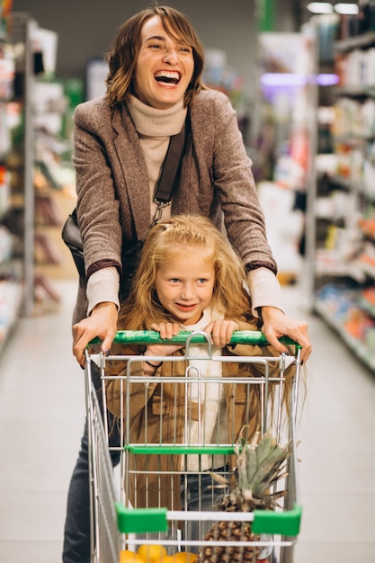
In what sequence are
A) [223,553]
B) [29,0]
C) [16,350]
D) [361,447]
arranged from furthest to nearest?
[29,0], [16,350], [361,447], [223,553]

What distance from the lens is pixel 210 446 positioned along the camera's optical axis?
2152 mm

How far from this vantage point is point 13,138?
7.53m

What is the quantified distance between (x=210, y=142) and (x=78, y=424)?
2.78 metres

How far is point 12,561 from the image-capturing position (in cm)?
328

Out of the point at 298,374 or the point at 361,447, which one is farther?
the point at 361,447

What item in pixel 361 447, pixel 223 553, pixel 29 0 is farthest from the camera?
pixel 29 0

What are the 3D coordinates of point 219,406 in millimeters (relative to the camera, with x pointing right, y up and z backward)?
(77, -298, -2215)

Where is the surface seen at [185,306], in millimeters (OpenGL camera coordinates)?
(-4, -60, -2254)

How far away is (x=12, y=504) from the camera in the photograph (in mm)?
3822

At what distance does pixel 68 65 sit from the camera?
631 inches

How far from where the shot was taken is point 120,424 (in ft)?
7.75

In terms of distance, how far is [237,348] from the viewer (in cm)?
222

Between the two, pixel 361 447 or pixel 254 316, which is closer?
pixel 254 316

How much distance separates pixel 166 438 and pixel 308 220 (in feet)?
19.2

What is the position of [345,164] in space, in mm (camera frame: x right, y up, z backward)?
(1234, 915, -7227)

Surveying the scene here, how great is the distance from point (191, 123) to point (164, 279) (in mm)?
469

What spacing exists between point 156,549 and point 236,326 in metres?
0.54

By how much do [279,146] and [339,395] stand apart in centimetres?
796

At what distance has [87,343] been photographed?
205 cm

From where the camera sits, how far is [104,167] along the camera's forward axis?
7.90 feet

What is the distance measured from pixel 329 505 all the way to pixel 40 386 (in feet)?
7.75

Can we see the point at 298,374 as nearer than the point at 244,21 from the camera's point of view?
Yes
